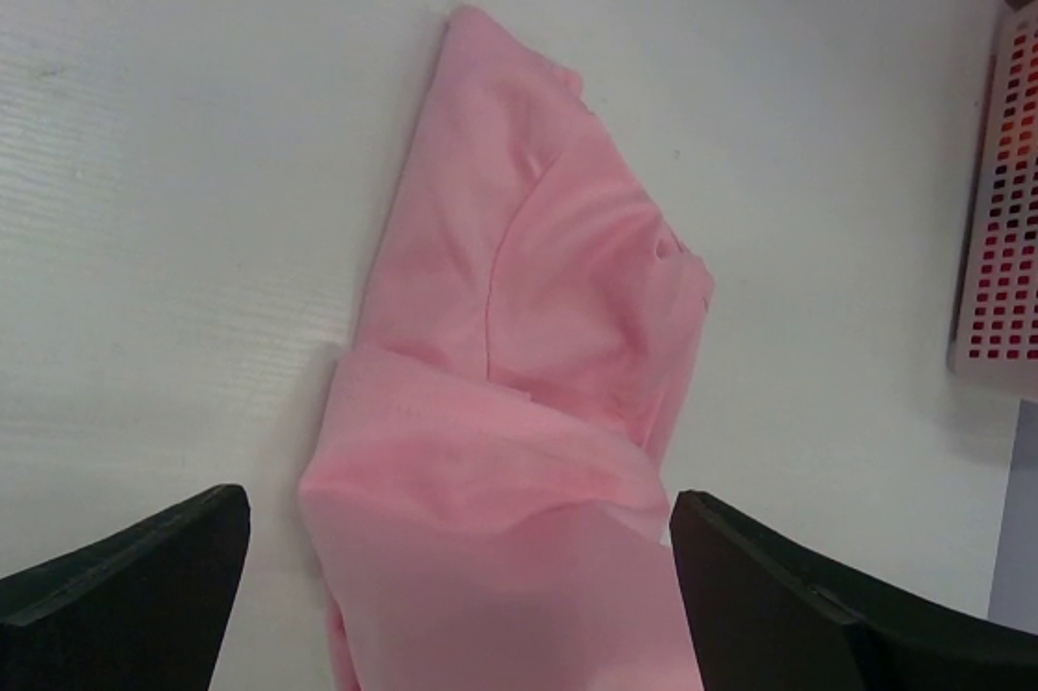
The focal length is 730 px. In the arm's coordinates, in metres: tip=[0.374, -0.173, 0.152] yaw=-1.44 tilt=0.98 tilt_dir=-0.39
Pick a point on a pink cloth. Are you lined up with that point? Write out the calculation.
Pink cloth: at (482, 493)
Spot straight below the gripper: (246, 447)
Gap right in the picture ≈ 0.067 m
Gap up in the picture ≈ -0.016 m
Picture right, in the arm's axes = (cos(yaw), sin(yaw)) = (cos(-1.44), sin(-1.44)) = (0.130, -0.991)
Picture up, in the arm's axes = (-sin(yaw), cos(yaw)) = (0.991, 0.130)
Move = gap right × picture right + gap up × picture up = 0.067 × (0.130, -0.991) + (-0.016) × (0.991, 0.130) = (-0.007, -0.068) m
Target = tip + move = (0.374, -0.173) + (-0.007, -0.068) = (0.367, -0.241) m
Distance to move = √((-0.007)² + (-0.068)²) = 0.068 m
Lined up (within 0.02 m)? 0.068 ≥ 0.02, so no
